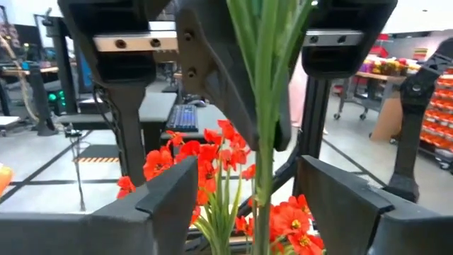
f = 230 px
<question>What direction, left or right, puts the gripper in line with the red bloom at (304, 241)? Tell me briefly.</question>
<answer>To line up with the red bloom at (304, 241), the gripper must shift right.</answer>
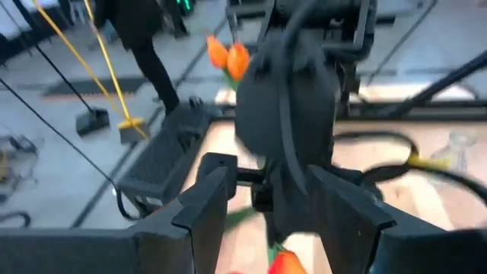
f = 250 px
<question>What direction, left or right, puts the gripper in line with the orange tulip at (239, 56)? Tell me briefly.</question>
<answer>To line up with the orange tulip at (239, 56), the gripper must shift left.</answer>
